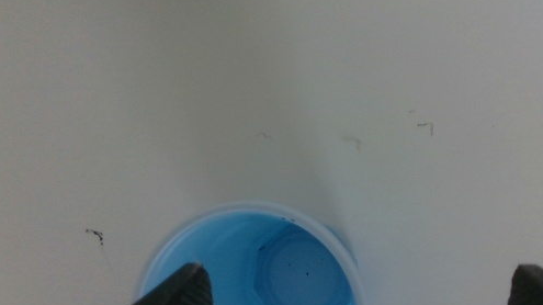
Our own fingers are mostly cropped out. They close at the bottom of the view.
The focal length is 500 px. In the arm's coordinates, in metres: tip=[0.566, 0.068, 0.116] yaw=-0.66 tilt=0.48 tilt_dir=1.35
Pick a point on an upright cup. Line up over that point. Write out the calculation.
Upright cup: at (257, 289)
Going straight down, the gripper lands at: (398, 253)
Error right in the picture ≈ -0.066 m
Error up in the picture ≈ -0.018 m
Picture right, in the arm's axes = (cos(yaw), sin(yaw)) = (cos(-0.66), sin(-0.66)) = (0.790, -0.613)
Picture up, in the arm's axes = (-sin(yaw), cos(yaw)) = (0.613, 0.790)
Move = error right × picture right + error up × picture up = -0.066 × (0.790, -0.613) + (-0.018) × (0.613, 0.790) = (-0.063, 0.026) m
New position = tip + move = (0.566, 0.068) + (-0.063, 0.026) = (0.503, 0.094) m
Length of the move = √((-0.063)² + 0.026²) = 0.068 m
Lined up already (within 0.02 m)? 0.068 ≥ 0.02, so no
